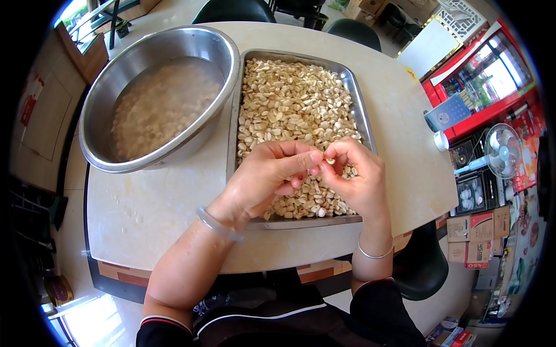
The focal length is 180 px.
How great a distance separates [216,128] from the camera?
0.29 metres

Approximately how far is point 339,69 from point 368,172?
0.35m

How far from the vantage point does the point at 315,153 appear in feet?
0.67

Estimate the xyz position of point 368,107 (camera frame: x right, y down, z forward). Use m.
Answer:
(0.243, -0.186, 0.416)

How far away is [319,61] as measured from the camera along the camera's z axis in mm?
388

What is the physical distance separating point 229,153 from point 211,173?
0.06m

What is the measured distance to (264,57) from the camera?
366 millimetres

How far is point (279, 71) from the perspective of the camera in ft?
1.08

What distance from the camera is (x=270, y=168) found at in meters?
0.19

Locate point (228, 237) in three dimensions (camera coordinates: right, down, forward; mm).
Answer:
(-63, 76, 202)

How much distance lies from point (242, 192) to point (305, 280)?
1.01m

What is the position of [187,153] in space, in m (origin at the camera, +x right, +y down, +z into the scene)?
(-0.158, -0.037, 0.275)

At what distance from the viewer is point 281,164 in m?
0.19

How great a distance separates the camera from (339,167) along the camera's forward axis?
234mm

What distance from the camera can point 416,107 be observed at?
490 millimetres

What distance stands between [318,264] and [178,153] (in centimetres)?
100.0

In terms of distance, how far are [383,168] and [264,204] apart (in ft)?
0.51

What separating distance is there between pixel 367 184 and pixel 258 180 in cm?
12.4
